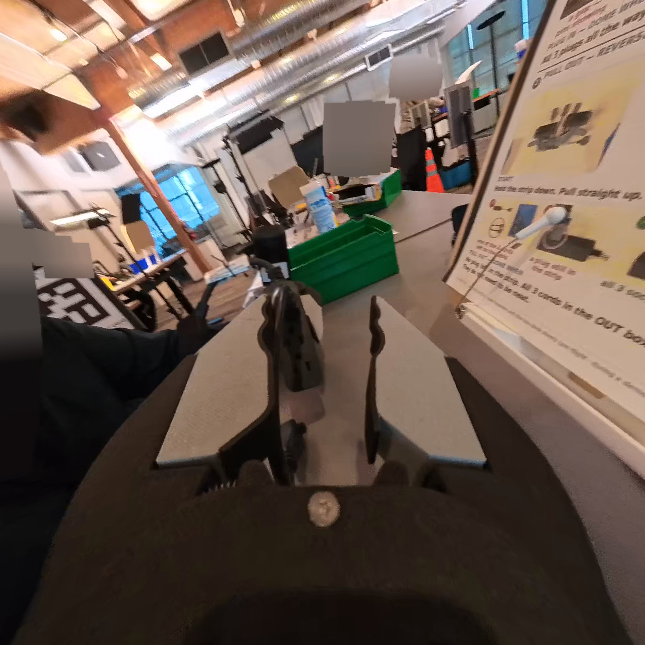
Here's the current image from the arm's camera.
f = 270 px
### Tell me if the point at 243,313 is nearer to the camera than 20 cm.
Yep.

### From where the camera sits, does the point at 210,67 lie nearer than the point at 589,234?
Nope.

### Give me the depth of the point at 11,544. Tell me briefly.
It's 25.4 cm away.

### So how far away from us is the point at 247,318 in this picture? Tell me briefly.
Its depth is about 11.2 cm.

